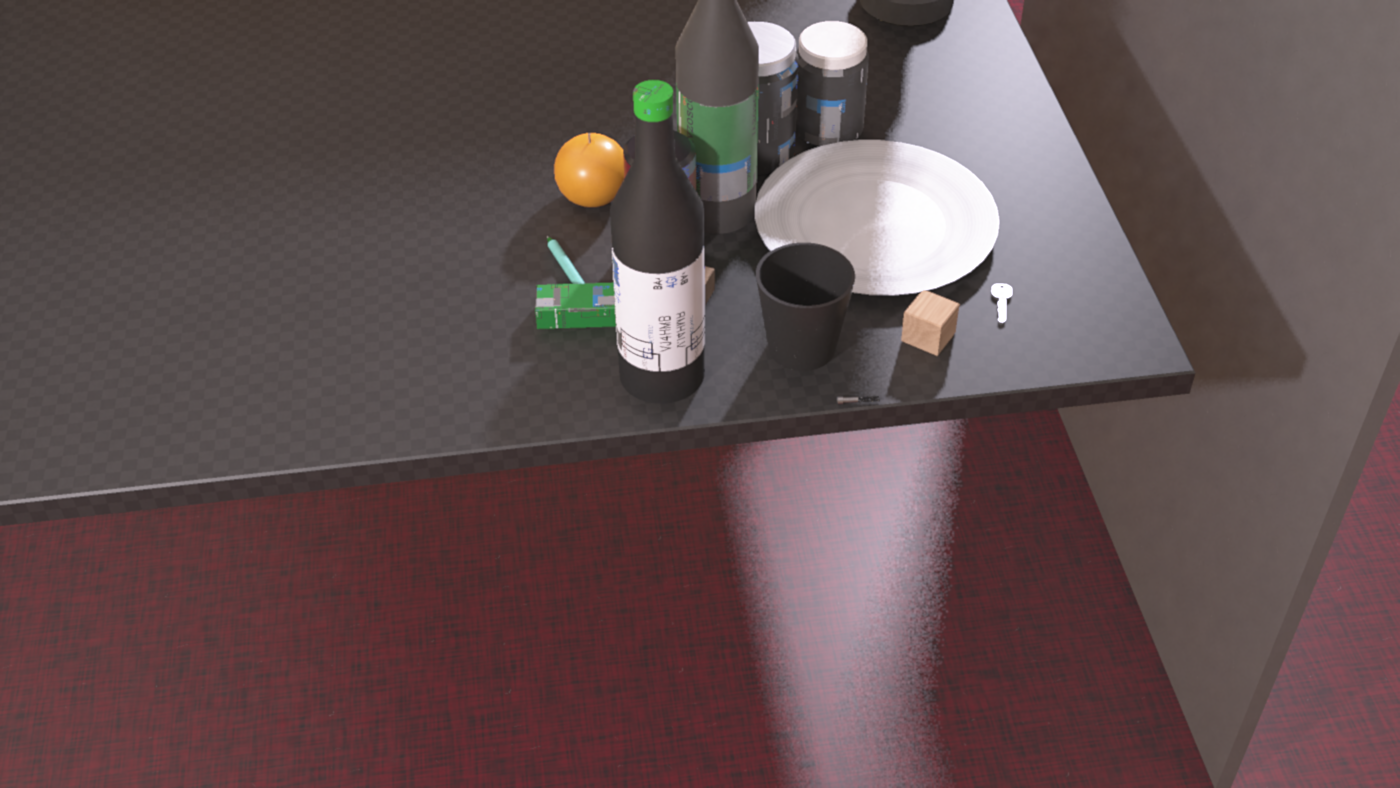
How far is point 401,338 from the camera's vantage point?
1510mm

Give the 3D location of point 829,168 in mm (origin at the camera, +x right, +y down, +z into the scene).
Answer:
(130, -226, 1665)

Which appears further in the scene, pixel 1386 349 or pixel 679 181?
pixel 1386 349

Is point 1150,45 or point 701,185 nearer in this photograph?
point 701,185

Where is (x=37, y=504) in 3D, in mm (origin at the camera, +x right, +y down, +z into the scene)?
(-551, 92, 1381)

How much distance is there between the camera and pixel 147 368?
1485 millimetres

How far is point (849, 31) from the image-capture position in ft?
5.439

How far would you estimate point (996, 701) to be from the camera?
2090 millimetres

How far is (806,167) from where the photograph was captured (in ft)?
5.453

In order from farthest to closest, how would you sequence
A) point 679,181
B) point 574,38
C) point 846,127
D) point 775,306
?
point 574,38 > point 846,127 > point 775,306 > point 679,181

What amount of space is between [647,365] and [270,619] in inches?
38.67

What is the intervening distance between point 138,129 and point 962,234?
860mm

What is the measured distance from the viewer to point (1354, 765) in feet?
6.632

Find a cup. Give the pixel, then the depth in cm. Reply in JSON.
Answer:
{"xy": [804, 285], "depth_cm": 149.0}

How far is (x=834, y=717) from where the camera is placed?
207.5cm

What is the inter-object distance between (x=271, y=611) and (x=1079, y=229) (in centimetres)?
119.0

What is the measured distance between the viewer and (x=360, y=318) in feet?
5.017

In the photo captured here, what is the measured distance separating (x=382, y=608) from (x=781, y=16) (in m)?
0.933

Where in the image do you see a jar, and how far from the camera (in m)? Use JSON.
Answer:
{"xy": [831, 83], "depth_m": 1.643}
